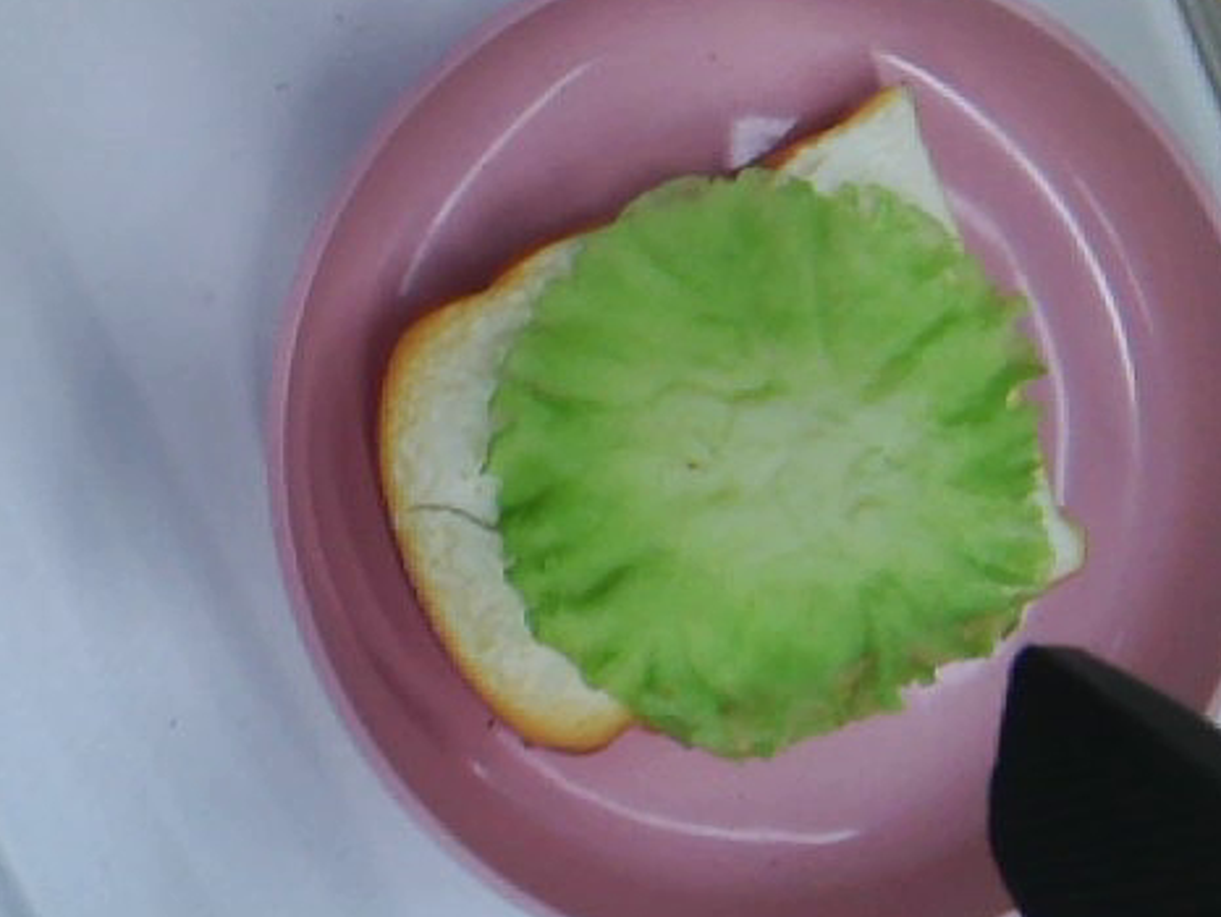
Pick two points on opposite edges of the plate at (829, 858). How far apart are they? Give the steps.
Physical span ≈ 20.4 cm
Edges: (416, 809), (1120, 79)
Span in pixels = √((1120 − 416)² + (809 − 79)²) = 1014 px
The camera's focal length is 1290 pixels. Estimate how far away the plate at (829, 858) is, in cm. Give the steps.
Distance from the camera = focal length × physical span ÷ span in pixels = 1290 × 20.4 ÷ 1014 = 26.0 cm
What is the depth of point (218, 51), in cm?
27.0
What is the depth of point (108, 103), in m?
0.267
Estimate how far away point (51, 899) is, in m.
0.269
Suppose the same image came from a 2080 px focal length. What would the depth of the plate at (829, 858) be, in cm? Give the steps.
Distance from the camera = focal length × physical span ÷ span in pixels = 2080 × 20.4 ÷ 1014 = 41.8 cm
